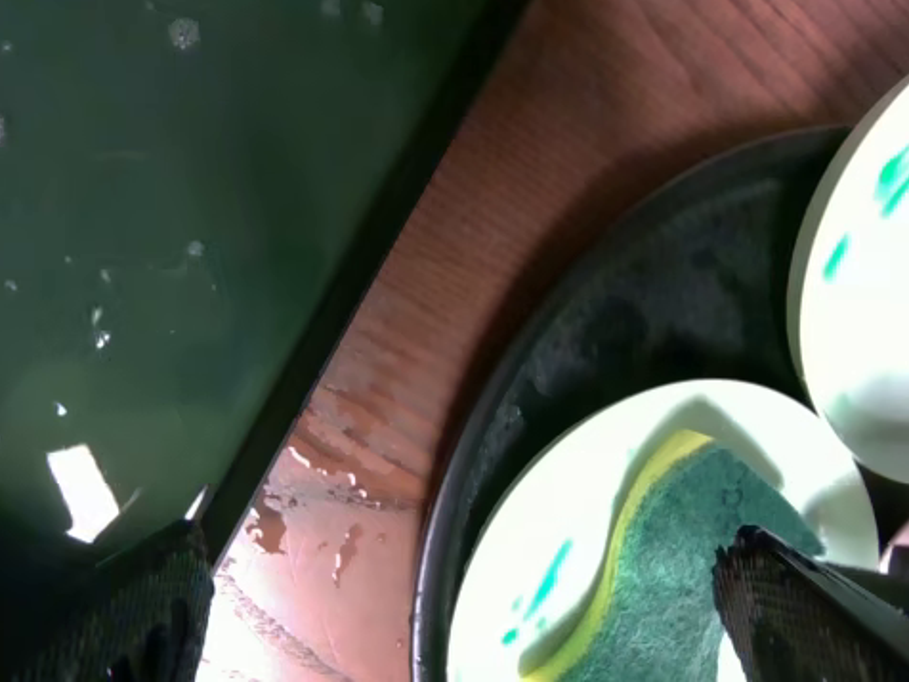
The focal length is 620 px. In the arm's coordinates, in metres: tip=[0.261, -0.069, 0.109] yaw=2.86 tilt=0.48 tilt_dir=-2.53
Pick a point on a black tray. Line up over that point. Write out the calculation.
Black tray: at (659, 316)
Spot straight below the gripper: (351, 408)
Gap right in the picture ≈ 0.115 m
Gap up in the picture ≈ 0.030 m
Picture right, in the arm's axes = (cos(yaw), sin(yaw)) = (cos(2.86), sin(2.86)) = (-0.961, 0.278)
Picture up, in the arm's axes = (-sin(yaw), cos(yaw)) = (-0.278, -0.961)
Move = gap right × picture right + gap up × picture up = 0.115 × (-0.961, 0.278) + 0.030 × (-0.278, -0.961) = (-0.119, 0.003) m
Goal = tip + move = (0.261, -0.069) + (-0.119, 0.003) = (0.142, -0.066) m
Distance to move = √((-0.119)² + 0.003²) = 0.119 m
Lined up already (within 0.02 m)? 0.119 ≥ 0.02, so no
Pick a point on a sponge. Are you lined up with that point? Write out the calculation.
Sponge: at (646, 635)
Spot straight below the gripper: (351, 408)
Gap right in the picture ≈ 0.095 m
Gap up in the picture ≈ -0.078 m
Picture right, in the arm's axes = (cos(yaw), sin(yaw)) = (cos(2.86), sin(2.86)) = (-0.961, 0.278)
Picture up, in the arm's axes = (-sin(yaw), cos(yaw)) = (-0.278, -0.961)
Move = gap right × picture right + gap up × picture up = 0.095 × (-0.961, 0.278) + (-0.078) × (-0.278, -0.961) = (-0.070, 0.101) m
Goal = tip + move = (0.261, -0.069) + (-0.070, 0.101) = (0.191, 0.032) m
Distance to move = √((-0.070)² + 0.101²) = 0.123 m
Lined up (within 0.02 m)? 0.123 ≥ 0.02, so no
